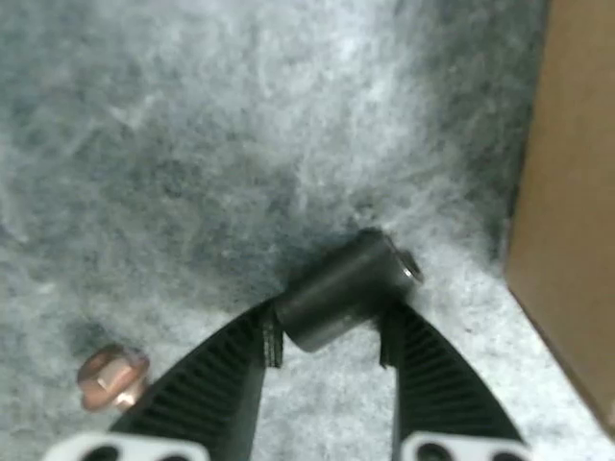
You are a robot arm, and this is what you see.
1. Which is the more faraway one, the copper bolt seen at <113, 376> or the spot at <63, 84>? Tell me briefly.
the copper bolt seen at <113, 376>
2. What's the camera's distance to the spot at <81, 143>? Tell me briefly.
It's 4.5 inches away.
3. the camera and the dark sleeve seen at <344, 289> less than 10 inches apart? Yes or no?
yes
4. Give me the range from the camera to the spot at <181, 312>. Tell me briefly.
Roughly 5.3 inches from the viewpoint.
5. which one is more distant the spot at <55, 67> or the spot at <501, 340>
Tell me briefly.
The farther one is the spot at <501, 340>.
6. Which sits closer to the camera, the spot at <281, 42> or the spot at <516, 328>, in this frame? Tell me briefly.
The nearer one is the spot at <281, 42>.
